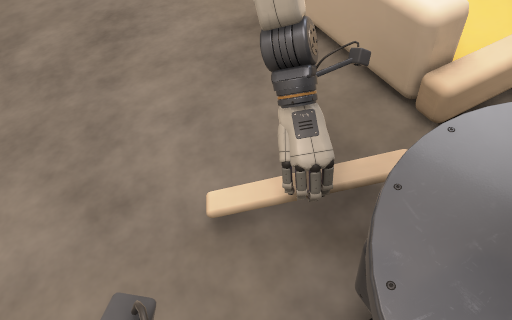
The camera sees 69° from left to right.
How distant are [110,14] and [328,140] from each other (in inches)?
41.39

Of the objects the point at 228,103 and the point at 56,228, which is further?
the point at 228,103

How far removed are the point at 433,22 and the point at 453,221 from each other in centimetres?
46.3

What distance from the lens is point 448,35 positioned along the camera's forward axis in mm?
715

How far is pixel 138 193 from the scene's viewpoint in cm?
76.6

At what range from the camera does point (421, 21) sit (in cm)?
69.5

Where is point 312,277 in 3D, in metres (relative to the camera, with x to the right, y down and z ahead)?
(0.092, 0.192, 0.613)

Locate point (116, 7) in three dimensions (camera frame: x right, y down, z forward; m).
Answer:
(-0.482, -0.527, 1.297)

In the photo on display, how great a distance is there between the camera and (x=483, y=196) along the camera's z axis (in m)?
0.381

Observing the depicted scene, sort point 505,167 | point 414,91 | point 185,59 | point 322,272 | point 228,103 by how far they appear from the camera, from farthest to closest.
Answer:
point 185,59, point 228,103, point 414,91, point 322,272, point 505,167

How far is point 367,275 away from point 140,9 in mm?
1202

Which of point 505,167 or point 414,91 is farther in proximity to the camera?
point 414,91

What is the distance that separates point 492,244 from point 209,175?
53.2cm

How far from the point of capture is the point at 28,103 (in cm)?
100.4

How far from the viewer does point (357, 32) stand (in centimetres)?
88.4

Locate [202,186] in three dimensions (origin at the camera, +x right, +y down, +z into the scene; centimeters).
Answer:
(-10.8, 5.4, 75.9)

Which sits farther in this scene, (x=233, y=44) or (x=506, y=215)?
(x=233, y=44)

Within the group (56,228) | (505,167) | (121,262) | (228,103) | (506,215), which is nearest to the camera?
(506,215)

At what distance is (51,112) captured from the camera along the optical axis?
38.12 inches

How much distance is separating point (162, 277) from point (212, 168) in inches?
9.54

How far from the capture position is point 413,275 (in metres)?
0.338

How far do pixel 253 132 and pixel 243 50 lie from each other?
32.0cm

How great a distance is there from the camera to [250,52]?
1.035 metres
